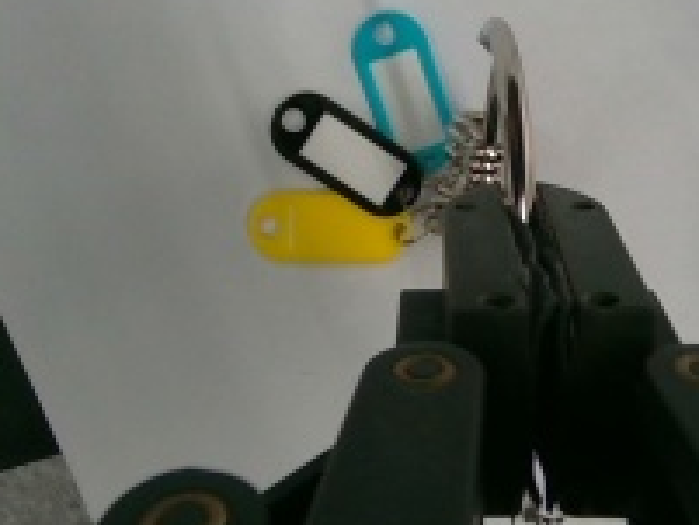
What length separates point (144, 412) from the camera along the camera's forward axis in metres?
0.25

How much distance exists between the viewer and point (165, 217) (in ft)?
0.77

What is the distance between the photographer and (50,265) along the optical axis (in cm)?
23.8

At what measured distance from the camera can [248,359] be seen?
0.25m

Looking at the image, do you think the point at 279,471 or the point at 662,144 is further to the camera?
the point at 279,471

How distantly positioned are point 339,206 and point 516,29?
0.07 metres

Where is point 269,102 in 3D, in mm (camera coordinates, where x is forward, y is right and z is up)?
(223, -23, 47)

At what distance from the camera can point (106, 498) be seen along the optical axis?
0.26 metres

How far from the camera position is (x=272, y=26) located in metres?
0.22

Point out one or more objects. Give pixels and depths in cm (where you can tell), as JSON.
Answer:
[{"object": "metal key ring", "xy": [509, 116]}, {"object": "teal tag", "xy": [391, 92], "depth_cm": 22.1}]

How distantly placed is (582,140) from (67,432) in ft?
0.60

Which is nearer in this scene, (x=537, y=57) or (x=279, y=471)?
(x=537, y=57)

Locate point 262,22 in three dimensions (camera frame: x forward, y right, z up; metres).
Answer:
(0.216, -0.024, 0.069)

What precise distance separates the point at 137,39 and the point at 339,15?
57mm

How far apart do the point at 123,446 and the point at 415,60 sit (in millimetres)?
152

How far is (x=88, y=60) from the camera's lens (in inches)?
8.68

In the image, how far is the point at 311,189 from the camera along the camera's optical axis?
0.756 ft

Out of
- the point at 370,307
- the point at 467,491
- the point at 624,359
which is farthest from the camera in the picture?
the point at 370,307
